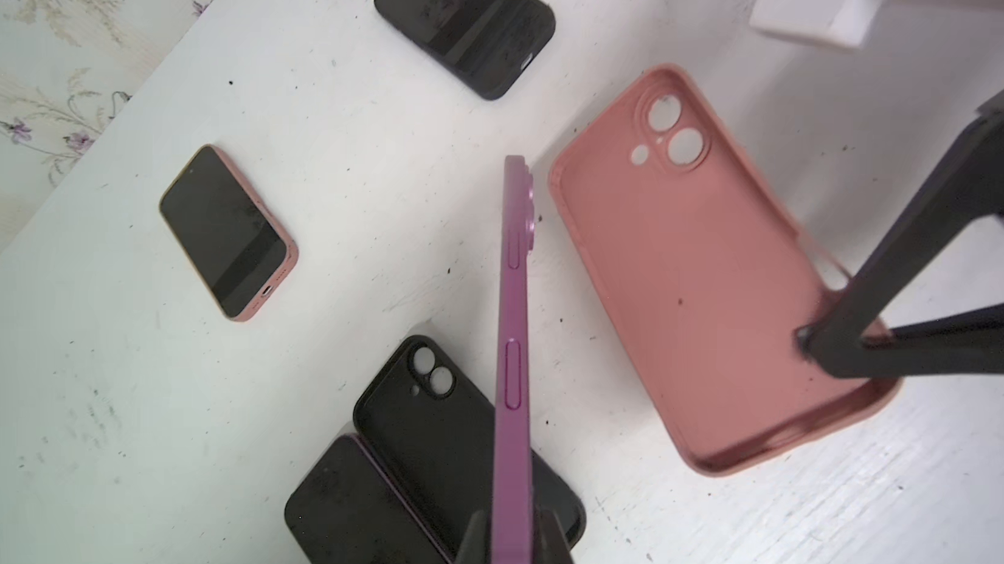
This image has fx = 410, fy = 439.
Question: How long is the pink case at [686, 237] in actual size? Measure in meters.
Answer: 0.145 meters

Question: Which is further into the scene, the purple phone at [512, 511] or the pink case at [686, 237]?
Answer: The pink case

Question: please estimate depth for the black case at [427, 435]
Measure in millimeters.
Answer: 258 millimeters

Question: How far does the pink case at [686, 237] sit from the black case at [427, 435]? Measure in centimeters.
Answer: 18.6 centimeters

